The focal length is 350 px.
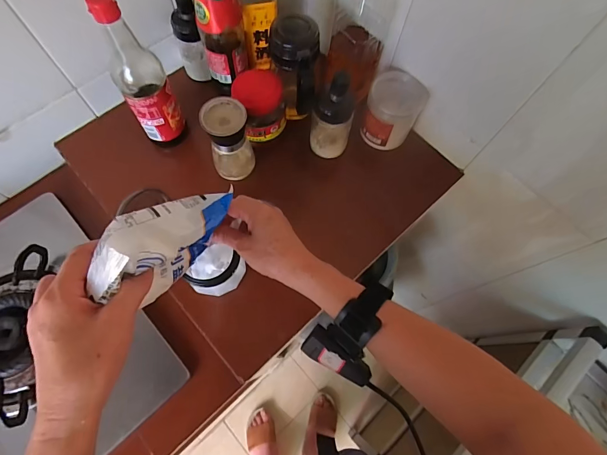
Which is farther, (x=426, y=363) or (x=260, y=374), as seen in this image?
(x=260, y=374)

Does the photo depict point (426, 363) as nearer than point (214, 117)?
Yes

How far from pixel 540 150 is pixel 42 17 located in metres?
0.899

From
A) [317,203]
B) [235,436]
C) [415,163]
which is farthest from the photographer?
[235,436]

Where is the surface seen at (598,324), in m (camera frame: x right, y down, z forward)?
(0.495, 0.163, 0.592)

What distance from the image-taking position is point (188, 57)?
622 millimetres

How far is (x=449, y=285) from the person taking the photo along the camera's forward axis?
3.220 ft

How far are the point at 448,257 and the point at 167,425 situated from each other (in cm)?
78.9

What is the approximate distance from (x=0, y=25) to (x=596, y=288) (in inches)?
37.30

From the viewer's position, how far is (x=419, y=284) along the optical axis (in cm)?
107.2

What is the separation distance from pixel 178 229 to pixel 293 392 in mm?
1076

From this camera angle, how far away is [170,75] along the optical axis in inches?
25.86

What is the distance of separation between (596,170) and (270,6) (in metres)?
0.592

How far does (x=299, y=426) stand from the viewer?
118.5 centimetres

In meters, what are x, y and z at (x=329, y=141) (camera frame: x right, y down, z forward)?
(0.043, -0.146, 0.595)

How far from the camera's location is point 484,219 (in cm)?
86.1

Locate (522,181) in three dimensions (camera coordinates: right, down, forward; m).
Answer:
(0.473, -0.099, 0.762)

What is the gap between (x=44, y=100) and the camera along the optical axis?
1.762 ft

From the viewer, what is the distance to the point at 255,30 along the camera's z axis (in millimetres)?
566

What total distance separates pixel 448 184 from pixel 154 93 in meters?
0.497

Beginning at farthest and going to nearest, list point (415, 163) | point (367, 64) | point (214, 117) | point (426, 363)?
point (415, 163) → point (367, 64) → point (214, 117) → point (426, 363)

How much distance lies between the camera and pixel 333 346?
34.3 centimetres

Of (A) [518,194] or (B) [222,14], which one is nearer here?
(B) [222,14]
